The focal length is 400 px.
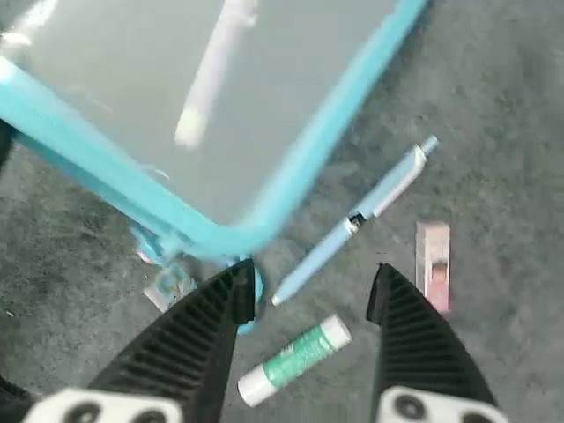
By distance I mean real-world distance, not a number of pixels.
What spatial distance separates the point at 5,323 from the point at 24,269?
4.1 centimetres

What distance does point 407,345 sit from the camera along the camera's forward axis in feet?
0.310

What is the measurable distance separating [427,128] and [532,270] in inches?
4.77

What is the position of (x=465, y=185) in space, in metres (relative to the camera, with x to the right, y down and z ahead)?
(0.111, -0.017, 0.253)

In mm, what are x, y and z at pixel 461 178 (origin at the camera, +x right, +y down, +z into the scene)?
(108, -21, 252)

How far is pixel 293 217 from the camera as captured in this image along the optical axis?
251mm

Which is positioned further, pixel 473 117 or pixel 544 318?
pixel 544 318

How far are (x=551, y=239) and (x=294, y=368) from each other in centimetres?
18.8

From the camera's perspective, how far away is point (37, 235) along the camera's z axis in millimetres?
246

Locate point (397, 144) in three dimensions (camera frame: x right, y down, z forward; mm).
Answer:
(66, -42, 245)

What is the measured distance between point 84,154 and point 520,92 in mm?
243

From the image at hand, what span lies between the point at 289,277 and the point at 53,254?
0.487 ft

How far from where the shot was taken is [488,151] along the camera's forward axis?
0.250m

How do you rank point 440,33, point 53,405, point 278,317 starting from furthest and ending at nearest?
point 278,317 > point 440,33 > point 53,405

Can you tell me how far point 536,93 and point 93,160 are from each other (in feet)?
0.818

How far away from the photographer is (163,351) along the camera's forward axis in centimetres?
8.9

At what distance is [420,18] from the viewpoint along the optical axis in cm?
23.2

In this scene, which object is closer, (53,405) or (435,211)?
(53,405)

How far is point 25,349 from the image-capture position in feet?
0.859

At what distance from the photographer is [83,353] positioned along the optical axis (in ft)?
0.868

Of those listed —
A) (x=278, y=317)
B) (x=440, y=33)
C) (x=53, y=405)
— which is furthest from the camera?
(x=278, y=317)

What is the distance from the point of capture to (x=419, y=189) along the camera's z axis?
252 millimetres
